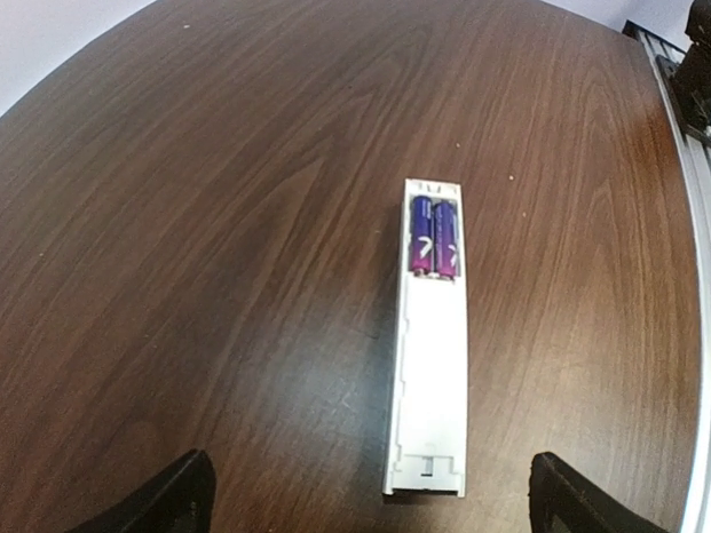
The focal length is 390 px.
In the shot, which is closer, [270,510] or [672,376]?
[270,510]

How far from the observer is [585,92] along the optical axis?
29.8 centimetres

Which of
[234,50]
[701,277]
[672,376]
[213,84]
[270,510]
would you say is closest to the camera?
[270,510]

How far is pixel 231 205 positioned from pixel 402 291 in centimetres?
11.7

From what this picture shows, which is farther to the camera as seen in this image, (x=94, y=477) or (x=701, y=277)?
(x=701, y=277)

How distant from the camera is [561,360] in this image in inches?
6.62

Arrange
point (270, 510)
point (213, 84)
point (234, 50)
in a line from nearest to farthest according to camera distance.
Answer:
point (270, 510)
point (213, 84)
point (234, 50)

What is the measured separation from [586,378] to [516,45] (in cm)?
34.3

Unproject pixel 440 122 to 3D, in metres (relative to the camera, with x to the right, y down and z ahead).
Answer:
(0.060, -0.103, 0.258)

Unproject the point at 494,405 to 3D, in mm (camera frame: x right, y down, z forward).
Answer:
(62, 62, 158)

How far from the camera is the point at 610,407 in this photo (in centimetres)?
15.4

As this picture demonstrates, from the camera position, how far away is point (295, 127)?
25.4 centimetres

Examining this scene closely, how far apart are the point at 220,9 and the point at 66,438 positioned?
474 millimetres

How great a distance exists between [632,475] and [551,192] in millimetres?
175

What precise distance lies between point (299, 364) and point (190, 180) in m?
0.142

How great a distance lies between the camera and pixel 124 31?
0.386m

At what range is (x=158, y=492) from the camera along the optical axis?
6.7cm

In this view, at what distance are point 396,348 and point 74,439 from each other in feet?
0.547

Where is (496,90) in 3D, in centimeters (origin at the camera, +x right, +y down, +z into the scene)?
(11.6, -14.7, 28.5)

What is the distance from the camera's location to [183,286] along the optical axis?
7.47 inches

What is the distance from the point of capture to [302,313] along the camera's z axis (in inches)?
7.18

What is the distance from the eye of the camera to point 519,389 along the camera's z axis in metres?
0.162

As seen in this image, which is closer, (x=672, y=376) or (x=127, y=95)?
(x=672, y=376)
